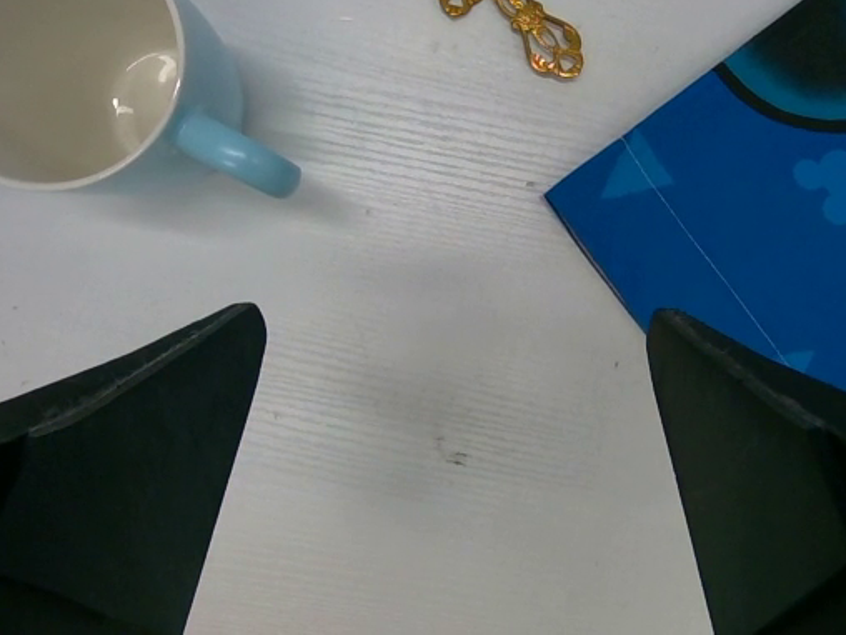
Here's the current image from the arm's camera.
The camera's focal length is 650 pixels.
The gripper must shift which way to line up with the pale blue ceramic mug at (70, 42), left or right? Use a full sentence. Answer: To center on the pale blue ceramic mug at (70, 42), the arm must translate left.
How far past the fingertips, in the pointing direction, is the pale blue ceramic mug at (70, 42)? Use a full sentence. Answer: Depth-wise, along the approach, the pale blue ceramic mug at (70, 42) lies in front of the fingers by 12.7 cm.
